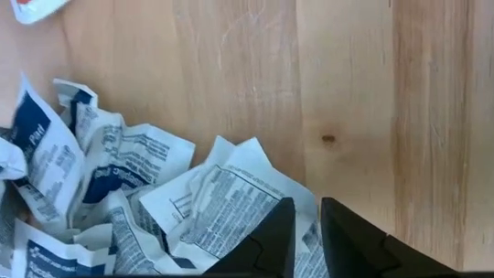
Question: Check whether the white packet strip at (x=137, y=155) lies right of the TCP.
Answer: No.

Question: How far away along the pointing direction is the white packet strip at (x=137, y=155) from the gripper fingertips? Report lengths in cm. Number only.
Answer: 1.1

